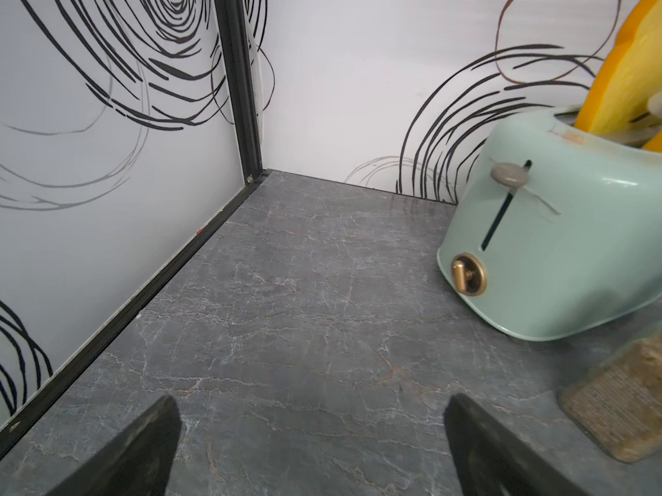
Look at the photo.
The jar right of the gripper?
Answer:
yep
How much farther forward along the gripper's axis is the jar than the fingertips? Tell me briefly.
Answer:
Approx. 5.3 cm.
